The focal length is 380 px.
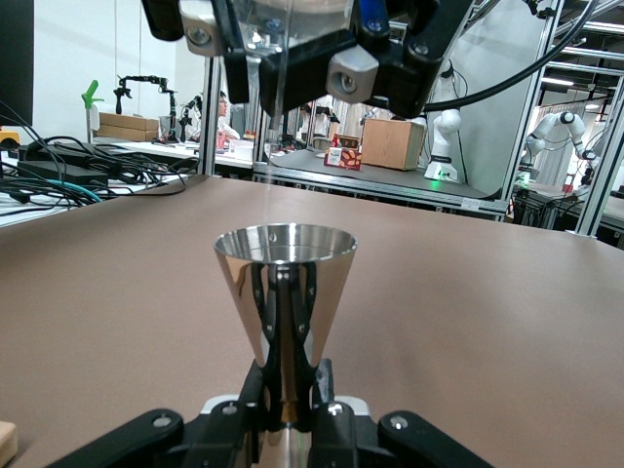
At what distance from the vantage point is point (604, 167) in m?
1.054

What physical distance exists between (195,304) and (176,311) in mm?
22

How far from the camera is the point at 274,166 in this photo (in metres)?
1.815

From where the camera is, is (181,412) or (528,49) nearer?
(181,412)

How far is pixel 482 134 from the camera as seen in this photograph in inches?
85.05

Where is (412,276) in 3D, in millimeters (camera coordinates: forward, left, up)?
(557, -144, -56)

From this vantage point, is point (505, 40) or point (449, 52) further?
point (505, 40)

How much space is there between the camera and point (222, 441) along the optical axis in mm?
96

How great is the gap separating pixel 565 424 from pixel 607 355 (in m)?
0.172

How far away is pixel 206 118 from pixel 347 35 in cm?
103.1

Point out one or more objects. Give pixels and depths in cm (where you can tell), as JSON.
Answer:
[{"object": "thin stream", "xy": [268, 146]}, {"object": "jigger", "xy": [284, 284], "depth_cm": 10.5}]

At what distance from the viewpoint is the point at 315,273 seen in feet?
0.351

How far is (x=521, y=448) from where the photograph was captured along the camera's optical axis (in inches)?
9.91

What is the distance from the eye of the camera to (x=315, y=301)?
109 millimetres

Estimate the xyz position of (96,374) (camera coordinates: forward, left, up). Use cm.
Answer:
(26.0, 15.2, -9.5)

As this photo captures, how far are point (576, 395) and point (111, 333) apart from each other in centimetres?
39.4

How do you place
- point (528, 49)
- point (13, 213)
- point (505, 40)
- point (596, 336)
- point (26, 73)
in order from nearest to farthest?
1. point (596, 336)
2. point (13, 213)
3. point (26, 73)
4. point (528, 49)
5. point (505, 40)

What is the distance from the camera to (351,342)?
350 millimetres
